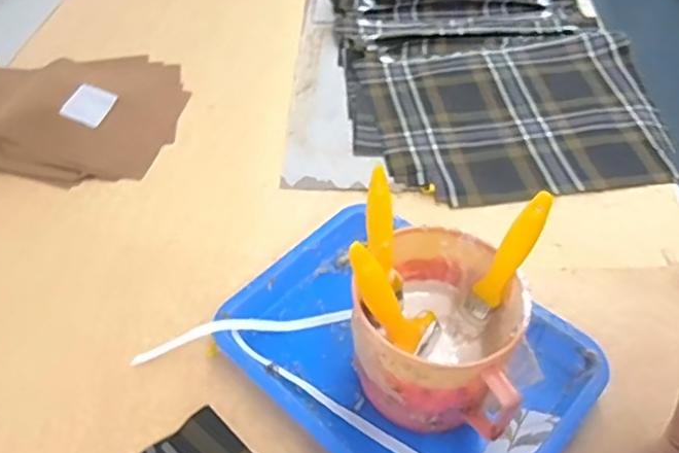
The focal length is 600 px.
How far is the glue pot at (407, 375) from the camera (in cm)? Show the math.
Opposite edges: (439, 228), (439, 432)
True size ≈ 16.0 cm
Apparent size = 432 − 228 = 204 px
Distance from the camera = focal length × true size / apparent size = 600 × 16.0 / 204 = 47.1 cm
